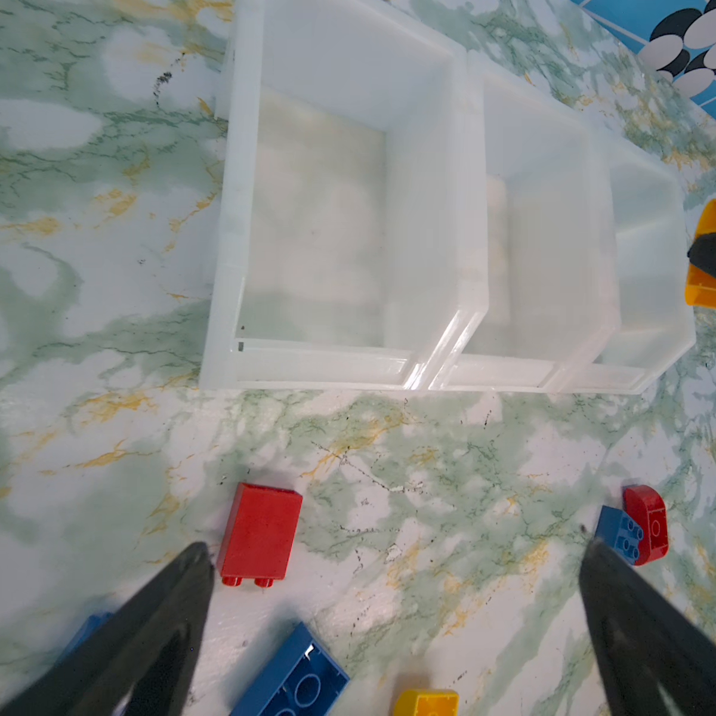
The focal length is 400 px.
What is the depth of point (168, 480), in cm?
19.6
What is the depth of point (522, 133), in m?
0.283
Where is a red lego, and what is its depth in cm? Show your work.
Position in the image: (264, 513)
Opposite edges: (226, 530), (292, 545)
Size in pixels = √((292 - 226)² + (545 - 530)²) = 68 px
Physical size ≈ 3.4 cm
Depth = focal length × physical size / size in pixels = 400 × 3.4 / 68 = 20.0 cm
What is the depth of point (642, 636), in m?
0.072
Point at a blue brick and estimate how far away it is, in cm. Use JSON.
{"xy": [299, 684], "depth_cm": 20.4}
